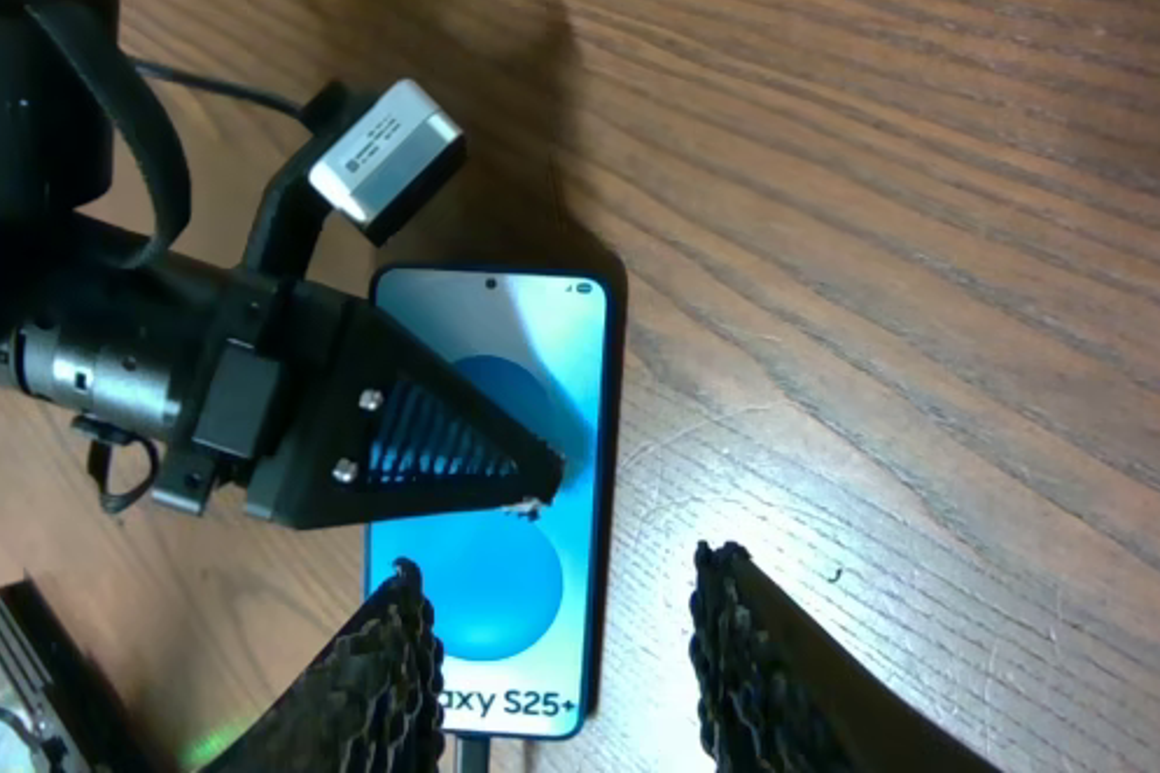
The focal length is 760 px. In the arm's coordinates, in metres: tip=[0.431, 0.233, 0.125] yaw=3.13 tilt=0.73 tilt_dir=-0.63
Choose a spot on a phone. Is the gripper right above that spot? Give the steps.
Phone: pixel (512, 325)
Where the gripper would land: (831, 469)
Error right in the image ≈ -0.093 m
Error up in the image ≈ 0.037 m
Image right, in the arm's axes = (cos(yaw), sin(yaw)) = (cos(3.13), sin(3.13)) = (-1.000, 0.012)
Image up, in the arm's axes = (-sin(yaw), cos(yaw)) = (-0.012, -1.000)
Move = error right × image right + error up × image up = -0.093 × (-1.000, 0.012) + 0.037 × (-0.012, -1.000) = (0.093, -0.038) m
Goal = tip + move = (0.431, 0.233) + (0.093, -0.038) = (0.524, 0.195) m
Length of the move = √(0.093² + (-0.038)²) = 0.100 m
Lined up (within 0.02 m)? 0.100 ≥ 0.02, so no
